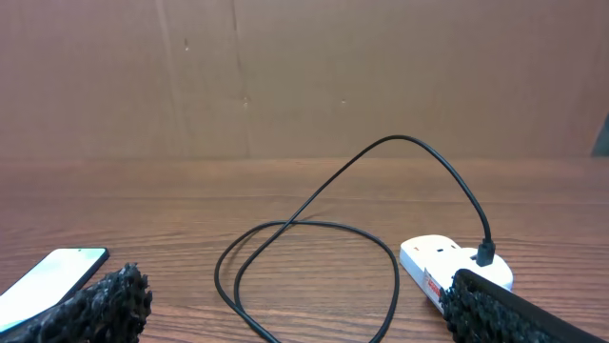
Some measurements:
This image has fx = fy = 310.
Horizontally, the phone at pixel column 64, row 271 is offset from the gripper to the left.
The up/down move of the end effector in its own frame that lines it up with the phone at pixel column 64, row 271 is 0.18 metres down.
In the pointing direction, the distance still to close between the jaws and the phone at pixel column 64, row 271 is 0.20 metres.
